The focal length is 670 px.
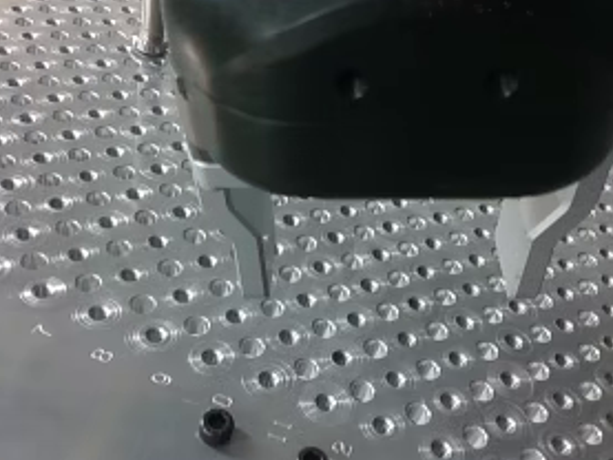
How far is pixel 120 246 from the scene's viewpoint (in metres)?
0.251

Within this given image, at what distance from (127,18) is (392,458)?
285mm

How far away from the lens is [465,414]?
0.737 ft

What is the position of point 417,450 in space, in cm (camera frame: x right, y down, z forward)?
(3.5, 7.0, 21.0)

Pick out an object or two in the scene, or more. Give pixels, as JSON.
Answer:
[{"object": "upright post", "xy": [153, 5]}]

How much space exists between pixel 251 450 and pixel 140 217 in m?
0.108

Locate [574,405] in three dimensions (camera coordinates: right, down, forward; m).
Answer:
(0.097, 0.064, 0.237)

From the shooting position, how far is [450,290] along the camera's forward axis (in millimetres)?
270

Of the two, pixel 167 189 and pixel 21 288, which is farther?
pixel 167 189

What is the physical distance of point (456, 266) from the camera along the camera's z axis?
0.284 m

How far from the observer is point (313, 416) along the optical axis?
0.211 m

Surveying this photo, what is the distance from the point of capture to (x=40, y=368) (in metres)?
0.205

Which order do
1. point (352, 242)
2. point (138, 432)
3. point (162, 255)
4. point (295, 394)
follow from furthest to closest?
1. point (352, 242)
2. point (162, 255)
3. point (295, 394)
4. point (138, 432)

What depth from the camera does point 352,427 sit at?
21.1 cm

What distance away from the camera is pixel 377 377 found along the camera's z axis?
22.9 centimetres

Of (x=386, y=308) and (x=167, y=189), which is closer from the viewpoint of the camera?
(x=386, y=308)

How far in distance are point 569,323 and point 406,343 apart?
75mm

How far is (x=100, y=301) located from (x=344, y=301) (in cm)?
8.6
